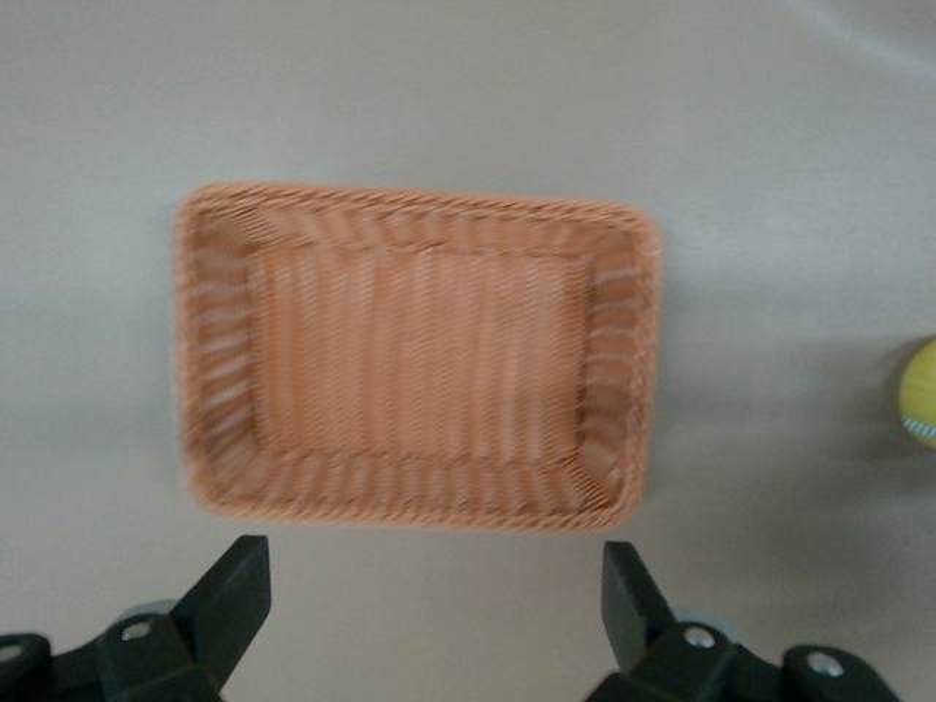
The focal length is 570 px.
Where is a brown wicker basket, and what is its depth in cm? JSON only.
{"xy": [417, 359], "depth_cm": 46.7}
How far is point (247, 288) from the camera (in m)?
0.451
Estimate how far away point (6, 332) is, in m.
0.455
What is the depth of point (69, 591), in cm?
48.8
